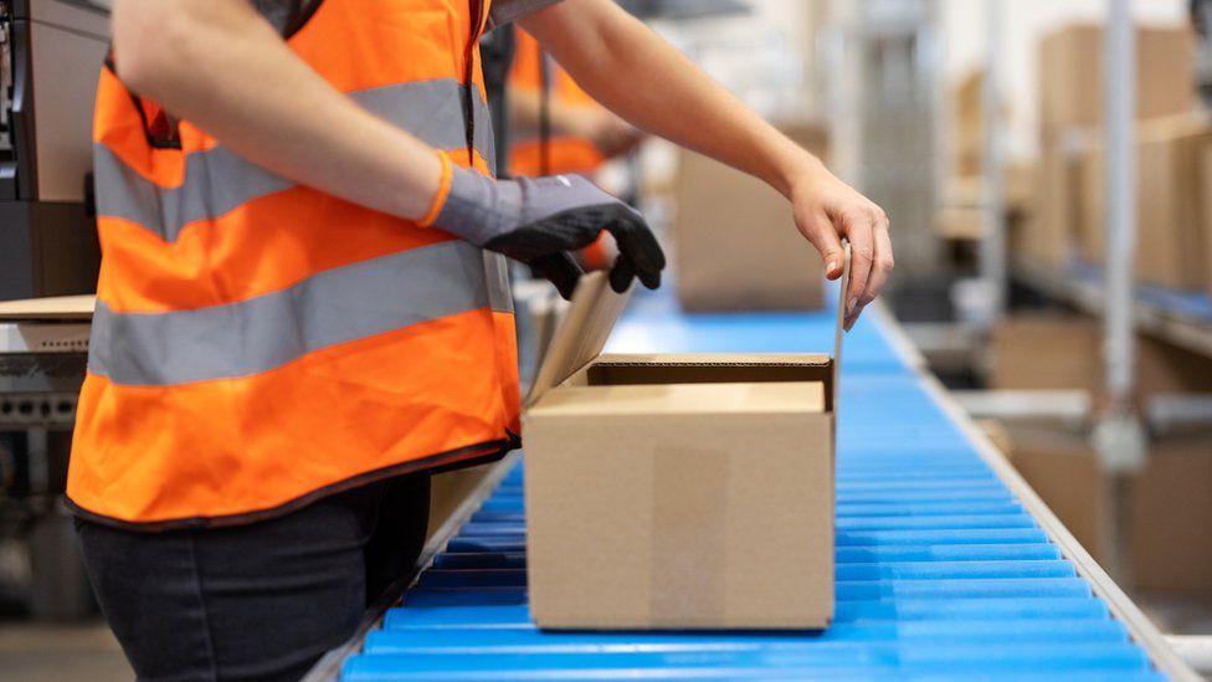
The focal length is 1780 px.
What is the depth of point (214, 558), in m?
1.406
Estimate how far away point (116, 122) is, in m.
1.440
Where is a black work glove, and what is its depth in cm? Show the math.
Position in the image: (550, 226)
Endpoints: (446, 199), (662, 256)
Apparent span = √((662 − 446)² + (256 − 199)²) = 223 px
Real span ≈ 18.3 cm
Depth = focal length × real span ÷ apparent span = 1780 × 18.3 ÷ 223 = 146.1 cm
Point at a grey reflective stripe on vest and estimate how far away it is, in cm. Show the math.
Position in the image: (289, 319)
Endpoints: (88, 364), (506, 282)
Apparent span = √((506 − 88)² + (364 − 282)²) = 426 px
Real span ≈ 34.1 cm
Depth = focal length × real span ÷ apparent span = 1780 × 34.1 ÷ 426 = 142.5 cm
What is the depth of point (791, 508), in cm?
141.1
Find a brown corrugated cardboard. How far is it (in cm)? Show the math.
Position in the image: (677, 483)
Endpoints: (528, 404), (831, 568)
Apparent span = √((831 − 528)² + (568 − 404)²) = 345 px
Real span ≈ 27.5 cm
Depth = focal length × real span ÷ apparent span = 1780 × 27.5 ÷ 345 = 141.9 cm
